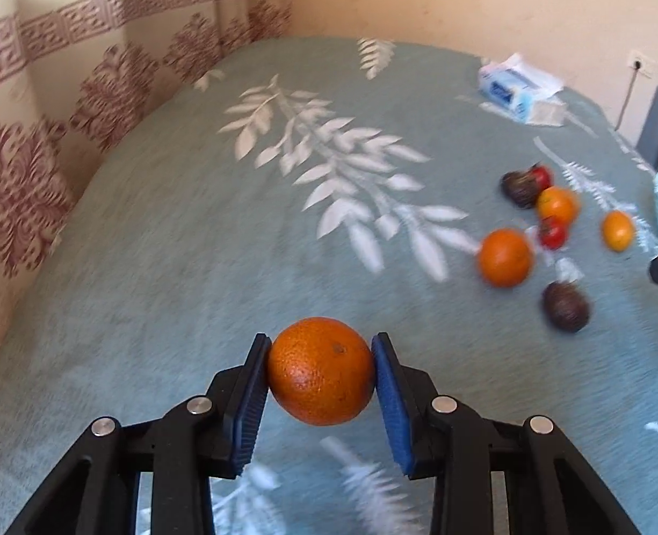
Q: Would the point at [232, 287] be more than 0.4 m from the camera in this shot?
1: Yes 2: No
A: 2
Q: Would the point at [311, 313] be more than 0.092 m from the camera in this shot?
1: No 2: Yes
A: 2
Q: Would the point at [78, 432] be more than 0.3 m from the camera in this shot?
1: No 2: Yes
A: 1
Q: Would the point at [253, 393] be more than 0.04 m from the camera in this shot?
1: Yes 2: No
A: 1
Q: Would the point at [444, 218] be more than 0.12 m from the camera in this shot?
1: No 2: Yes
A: 2
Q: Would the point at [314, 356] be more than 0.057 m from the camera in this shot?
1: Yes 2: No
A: 1
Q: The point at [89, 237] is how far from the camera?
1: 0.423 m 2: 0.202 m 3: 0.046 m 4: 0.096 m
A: 2
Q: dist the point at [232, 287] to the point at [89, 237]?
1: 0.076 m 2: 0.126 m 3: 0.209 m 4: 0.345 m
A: 2
